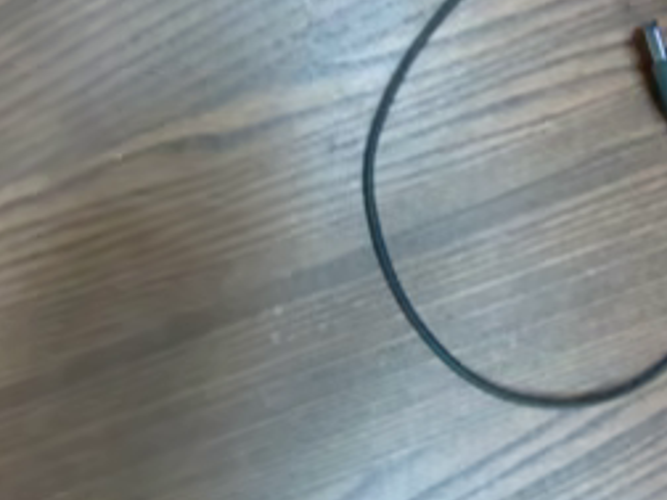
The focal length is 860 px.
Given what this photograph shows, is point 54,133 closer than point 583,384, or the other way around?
point 54,133

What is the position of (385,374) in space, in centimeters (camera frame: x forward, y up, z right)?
(35.7, -5.2, 2.1)

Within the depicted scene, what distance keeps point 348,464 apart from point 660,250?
0.157 meters

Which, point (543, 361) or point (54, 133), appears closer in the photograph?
point (54, 133)

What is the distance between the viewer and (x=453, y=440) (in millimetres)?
364

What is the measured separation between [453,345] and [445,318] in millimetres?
12

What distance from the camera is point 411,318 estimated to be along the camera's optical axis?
1.161ft

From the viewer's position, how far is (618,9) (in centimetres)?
34.5

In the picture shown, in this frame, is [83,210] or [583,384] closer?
[83,210]

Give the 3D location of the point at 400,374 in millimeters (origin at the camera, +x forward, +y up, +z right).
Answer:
(358, -52, 28)

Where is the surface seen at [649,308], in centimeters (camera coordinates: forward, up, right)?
(36.3, -2.5, 13.1)

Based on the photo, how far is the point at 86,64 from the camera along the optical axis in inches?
13.01

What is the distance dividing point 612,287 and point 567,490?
9.0 cm

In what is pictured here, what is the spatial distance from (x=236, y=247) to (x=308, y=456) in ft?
0.307

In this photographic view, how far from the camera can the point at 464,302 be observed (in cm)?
35.6

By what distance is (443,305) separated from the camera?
355 mm

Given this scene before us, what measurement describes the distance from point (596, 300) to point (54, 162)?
22.6 cm

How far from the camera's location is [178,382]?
1.149 ft

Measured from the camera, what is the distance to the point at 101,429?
350mm

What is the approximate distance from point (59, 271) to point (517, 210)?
0.609 ft

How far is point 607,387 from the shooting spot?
0.366 metres
